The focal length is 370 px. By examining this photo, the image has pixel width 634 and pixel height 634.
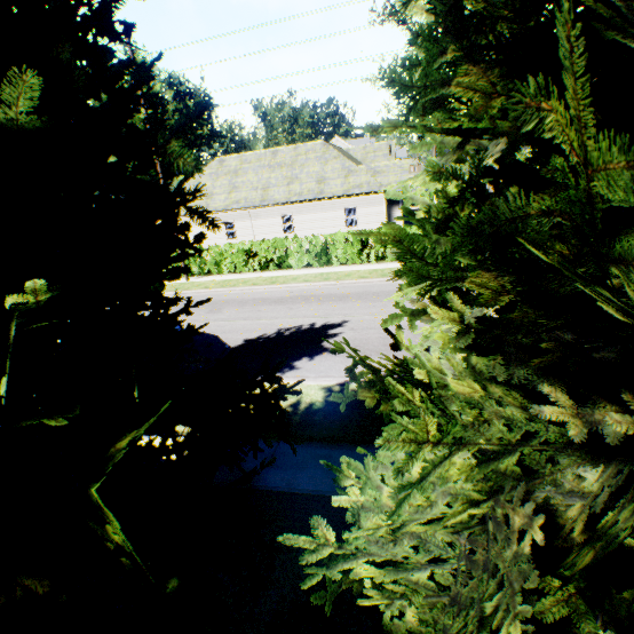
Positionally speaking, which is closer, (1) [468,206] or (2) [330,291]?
(1) [468,206]

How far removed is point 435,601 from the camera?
2.20 meters

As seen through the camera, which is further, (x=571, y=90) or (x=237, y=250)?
(x=237, y=250)

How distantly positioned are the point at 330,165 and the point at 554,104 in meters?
30.5

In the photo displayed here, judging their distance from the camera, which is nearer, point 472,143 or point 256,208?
point 472,143

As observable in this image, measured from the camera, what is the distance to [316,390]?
790 centimetres

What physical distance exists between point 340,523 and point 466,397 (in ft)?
11.5

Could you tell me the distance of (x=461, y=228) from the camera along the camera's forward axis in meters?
1.16

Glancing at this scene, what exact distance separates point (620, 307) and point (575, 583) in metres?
1.29

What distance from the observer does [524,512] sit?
166cm

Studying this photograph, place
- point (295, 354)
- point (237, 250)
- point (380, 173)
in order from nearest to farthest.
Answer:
point (295, 354) < point (237, 250) < point (380, 173)

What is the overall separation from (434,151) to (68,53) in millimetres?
63360

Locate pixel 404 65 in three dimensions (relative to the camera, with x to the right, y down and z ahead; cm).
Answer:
(38, -109, 159)

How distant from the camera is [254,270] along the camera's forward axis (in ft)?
71.6

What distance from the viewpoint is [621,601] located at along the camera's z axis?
145cm

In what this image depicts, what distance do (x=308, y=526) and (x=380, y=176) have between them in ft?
87.9

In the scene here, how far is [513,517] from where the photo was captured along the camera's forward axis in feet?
5.62

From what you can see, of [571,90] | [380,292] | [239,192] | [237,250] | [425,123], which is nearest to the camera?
[571,90]

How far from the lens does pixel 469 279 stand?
127 cm

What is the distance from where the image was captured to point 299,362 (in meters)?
9.56

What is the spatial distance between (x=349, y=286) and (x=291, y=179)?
16911mm

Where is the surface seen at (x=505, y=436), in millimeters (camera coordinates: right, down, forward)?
(913, 580, 1779)

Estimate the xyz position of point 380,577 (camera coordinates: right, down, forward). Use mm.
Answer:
(371, 1523, 2146)
